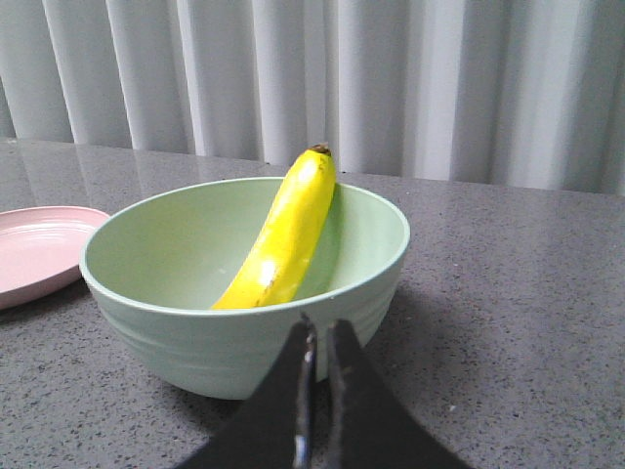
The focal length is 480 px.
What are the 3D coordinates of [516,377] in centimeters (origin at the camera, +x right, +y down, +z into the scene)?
(12.7, 9.8, 30.7)

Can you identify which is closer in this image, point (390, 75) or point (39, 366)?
point (39, 366)

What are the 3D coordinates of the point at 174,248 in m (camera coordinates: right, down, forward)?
(-0.109, 0.019, 0.366)

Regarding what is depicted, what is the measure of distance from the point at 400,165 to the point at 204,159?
33.0 cm

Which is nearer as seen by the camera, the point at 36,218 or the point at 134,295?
the point at 134,295

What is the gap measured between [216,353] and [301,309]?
4.6cm

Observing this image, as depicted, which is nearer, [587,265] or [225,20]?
[587,265]

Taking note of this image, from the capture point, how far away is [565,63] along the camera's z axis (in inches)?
22.71

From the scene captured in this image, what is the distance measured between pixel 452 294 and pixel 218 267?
0.637 ft

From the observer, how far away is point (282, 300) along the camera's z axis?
326 mm

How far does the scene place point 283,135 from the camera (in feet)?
2.538

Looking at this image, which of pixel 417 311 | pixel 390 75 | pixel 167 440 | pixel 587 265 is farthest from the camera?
pixel 390 75

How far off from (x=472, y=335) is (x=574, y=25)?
41.9cm

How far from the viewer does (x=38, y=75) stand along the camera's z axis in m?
0.942

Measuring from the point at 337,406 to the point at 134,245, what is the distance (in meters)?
0.288

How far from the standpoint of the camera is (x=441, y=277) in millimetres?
425

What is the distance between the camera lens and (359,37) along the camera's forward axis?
2.165 ft

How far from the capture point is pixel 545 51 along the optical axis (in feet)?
1.934

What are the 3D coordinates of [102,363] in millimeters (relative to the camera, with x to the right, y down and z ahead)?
(-147, 96, 330)

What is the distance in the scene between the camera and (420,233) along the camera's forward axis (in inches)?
20.24

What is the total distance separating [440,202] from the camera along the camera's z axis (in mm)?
597

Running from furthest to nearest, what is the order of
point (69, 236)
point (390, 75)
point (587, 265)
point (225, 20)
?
point (225, 20) → point (390, 75) → point (69, 236) → point (587, 265)

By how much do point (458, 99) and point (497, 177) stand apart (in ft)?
0.432
